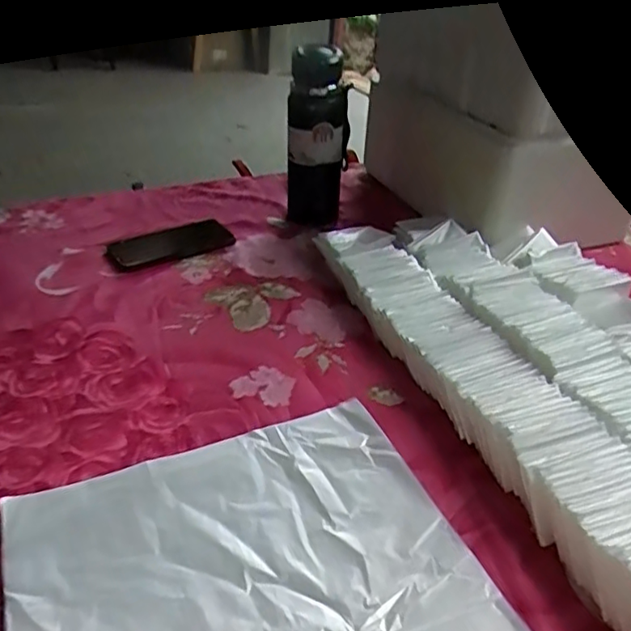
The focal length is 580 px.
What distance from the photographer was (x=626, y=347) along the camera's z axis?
559mm

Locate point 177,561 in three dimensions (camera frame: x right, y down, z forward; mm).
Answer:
(-98, 175, 411)

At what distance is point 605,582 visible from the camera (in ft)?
1.274

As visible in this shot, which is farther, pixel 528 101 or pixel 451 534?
pixel 528 101

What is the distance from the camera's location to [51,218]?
30.24 inches

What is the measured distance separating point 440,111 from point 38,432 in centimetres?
62.4

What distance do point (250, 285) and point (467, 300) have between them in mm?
255

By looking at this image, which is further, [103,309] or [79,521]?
[103,309]

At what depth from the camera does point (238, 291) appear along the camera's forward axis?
69.1cm

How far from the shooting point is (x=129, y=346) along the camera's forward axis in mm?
607

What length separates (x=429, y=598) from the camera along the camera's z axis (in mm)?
396

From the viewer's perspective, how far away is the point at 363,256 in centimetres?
69.1

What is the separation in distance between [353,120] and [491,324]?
1.630 feet

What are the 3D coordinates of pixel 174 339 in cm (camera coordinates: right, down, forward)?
(-15.1, 2.5, 61.6)

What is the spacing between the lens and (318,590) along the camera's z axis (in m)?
0.401

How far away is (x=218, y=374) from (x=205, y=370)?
14 millimetres

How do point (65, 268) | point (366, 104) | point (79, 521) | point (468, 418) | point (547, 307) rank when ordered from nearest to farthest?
point (79, 521) → point (468, 418) → point (547, 307) → point (65, 268) → point (366, 104)

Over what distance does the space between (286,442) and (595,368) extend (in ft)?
0.960

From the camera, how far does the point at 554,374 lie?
0.528m

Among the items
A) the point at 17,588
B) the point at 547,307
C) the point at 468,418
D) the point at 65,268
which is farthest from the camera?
the point at 65,268

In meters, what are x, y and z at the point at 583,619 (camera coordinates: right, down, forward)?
(0.184, 0.208, 0.396)

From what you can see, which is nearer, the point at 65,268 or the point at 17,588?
the point at 17,588

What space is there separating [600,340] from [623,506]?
192 mm
